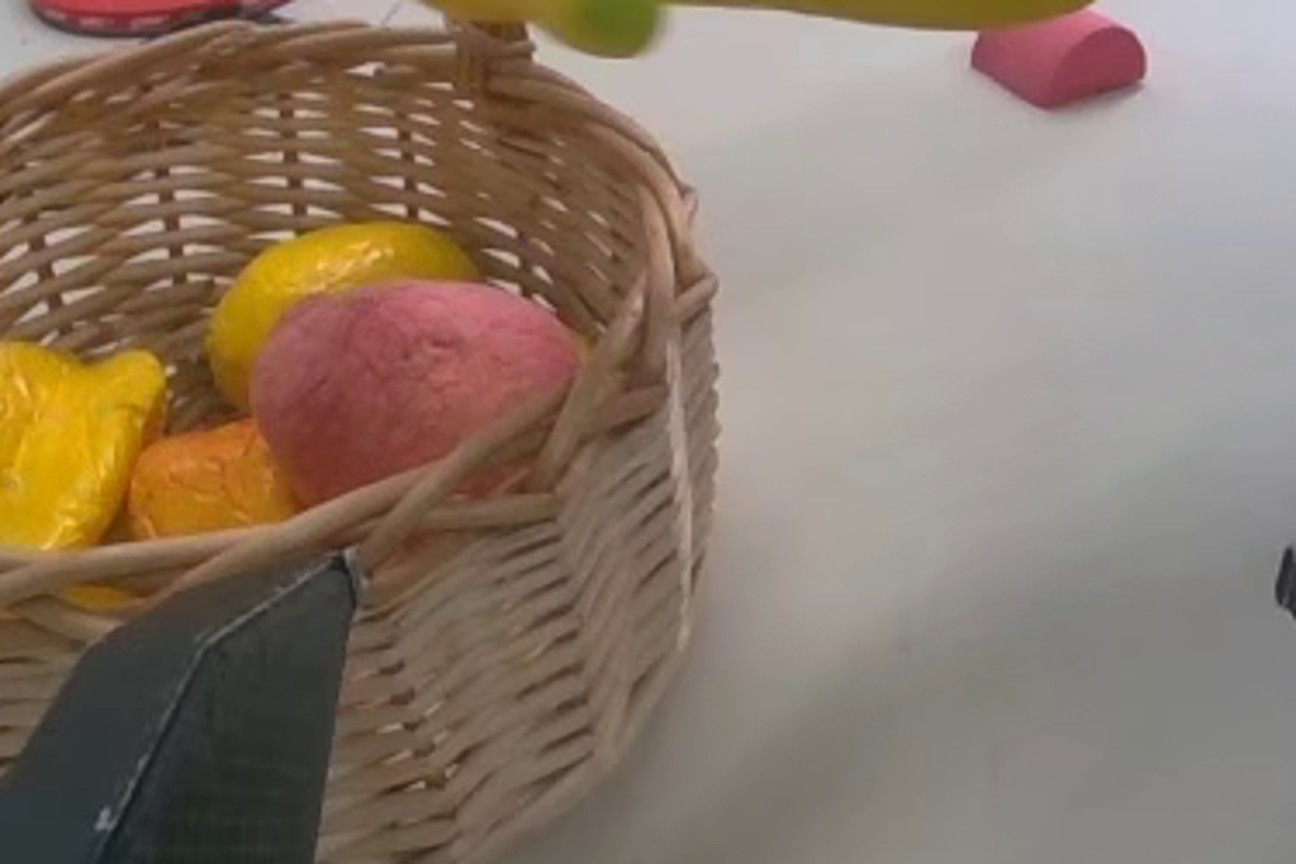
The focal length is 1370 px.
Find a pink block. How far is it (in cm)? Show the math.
Location: (1059, 57)
Opposite edges: (986, 78), (1141, 43)
Size in the image = √((1141 − 986)² + (78 − 43)²) = 159 px
Actual size ≈ 5.9 cm
Depth = focal length × actual size ÷ size in the image = 1370 × 5.9 ÷ 159 = 50.8 cm
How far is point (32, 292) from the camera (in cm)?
34.3
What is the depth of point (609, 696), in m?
0.28
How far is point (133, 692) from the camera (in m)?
0.07
